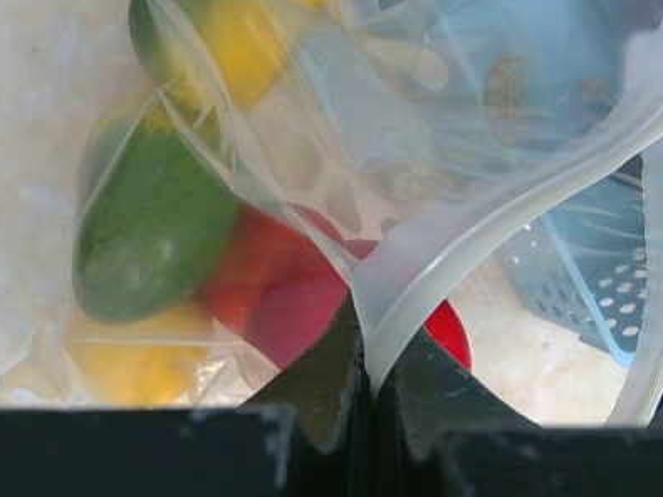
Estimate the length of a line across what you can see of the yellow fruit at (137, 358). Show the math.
Real span ≈ 6.1 cm
Endpoints: (77, 368), (206, 348)
Span in the image = √((206 − 77)² + (368 − 348)²) = 131 px
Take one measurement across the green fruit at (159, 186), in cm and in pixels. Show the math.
Real span ≈ 7.6 cm
Endpoints: (149, 316), (165, 110)
Span in the image = √((165 − 149)² + (316 − 110)²) = 207 px
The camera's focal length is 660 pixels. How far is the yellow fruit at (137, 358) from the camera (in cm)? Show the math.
Depth = focal length × real span ÷ span in the image = 660 × 6.1 ÷ 131 = 30.7 cm
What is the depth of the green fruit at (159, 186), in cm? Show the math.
Depth = focal length × real span ÷ span in the image = 660 × 7.6 ÷ 207 = 24.2 cm
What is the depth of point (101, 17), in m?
0.303
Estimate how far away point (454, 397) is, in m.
0.087
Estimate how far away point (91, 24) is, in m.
0.302
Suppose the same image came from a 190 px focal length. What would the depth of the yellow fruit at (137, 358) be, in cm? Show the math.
Depth = focal length × real span ÷ span in the image = 190 × 6.1 ÷ 131 = 8.8 cm
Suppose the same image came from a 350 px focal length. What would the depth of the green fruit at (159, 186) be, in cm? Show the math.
Depth = focal length × real span ÷ span in the image = 350 × 7.6 ÷ 207 = 12.9 cm
